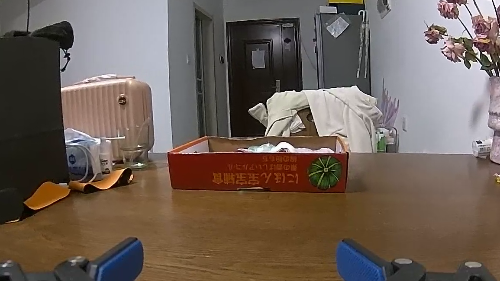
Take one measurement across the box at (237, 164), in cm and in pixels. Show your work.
True span ≈ 32.3 cm
Edges: (169, 164), (347, 164)
Apparent span = 347 - 169 = 178 px
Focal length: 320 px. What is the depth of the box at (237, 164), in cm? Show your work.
Distance from the camera = focal length * true span / apparent span = 320 * 32.3 / 178 = 58.1 cm
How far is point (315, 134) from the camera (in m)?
1.42
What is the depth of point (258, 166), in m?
0.56
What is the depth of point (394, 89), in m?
2.21
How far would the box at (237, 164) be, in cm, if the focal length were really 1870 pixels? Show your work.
Distance from the camera = focal length * true span / apparent span = 1870 * 32.3 / 178 = 339.3 cm
